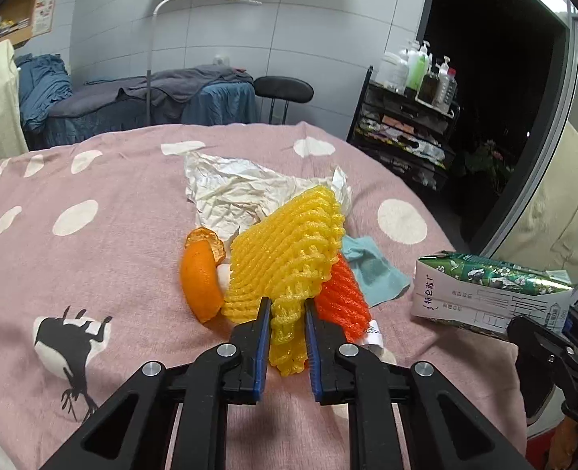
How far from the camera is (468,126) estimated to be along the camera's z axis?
2.042 metres

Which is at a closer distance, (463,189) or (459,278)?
(459,278)

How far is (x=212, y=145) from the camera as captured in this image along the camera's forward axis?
1.115ft

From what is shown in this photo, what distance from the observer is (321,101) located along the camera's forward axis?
1205 mm

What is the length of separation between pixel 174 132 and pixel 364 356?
17.38 inches

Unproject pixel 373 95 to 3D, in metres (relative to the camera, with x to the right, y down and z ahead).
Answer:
(0.293, -0.487, 0.721)

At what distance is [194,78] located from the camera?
2.535ft

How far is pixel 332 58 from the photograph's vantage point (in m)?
1.038

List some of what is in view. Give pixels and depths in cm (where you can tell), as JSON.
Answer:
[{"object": "teal cloth", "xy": [372, 268], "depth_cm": 21.8}, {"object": "yellow foam fruit net", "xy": [288, 253]}, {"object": "pink spotted tablecloth", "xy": [87, 260], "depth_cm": 17.1}, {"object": "orange foam net", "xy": [342, 299]}]

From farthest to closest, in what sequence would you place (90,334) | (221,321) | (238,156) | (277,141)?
(277,141)
(238,156)
(221,321)
(90,334)

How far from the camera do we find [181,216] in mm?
230

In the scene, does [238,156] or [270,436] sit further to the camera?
[238,156]

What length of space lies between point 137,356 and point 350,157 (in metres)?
0.348

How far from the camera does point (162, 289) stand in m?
0.171

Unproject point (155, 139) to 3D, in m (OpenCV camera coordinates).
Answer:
(-0.222, -0.160, 0.347)

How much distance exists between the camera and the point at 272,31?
1009 millimetres

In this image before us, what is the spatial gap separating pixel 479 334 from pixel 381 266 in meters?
0.117

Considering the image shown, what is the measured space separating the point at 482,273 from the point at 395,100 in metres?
0.802
